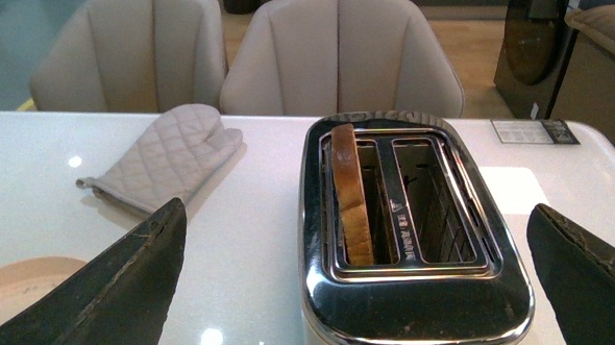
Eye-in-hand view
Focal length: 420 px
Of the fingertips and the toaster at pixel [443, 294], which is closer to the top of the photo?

the fingertips

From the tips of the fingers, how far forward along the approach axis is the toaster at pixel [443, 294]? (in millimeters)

93 millimetres

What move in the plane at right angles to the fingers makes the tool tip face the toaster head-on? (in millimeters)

right by 67 millimetres, down by 152 millimetres

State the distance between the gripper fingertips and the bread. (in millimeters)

203 millimetres

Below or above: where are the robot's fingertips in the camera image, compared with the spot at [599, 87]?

below

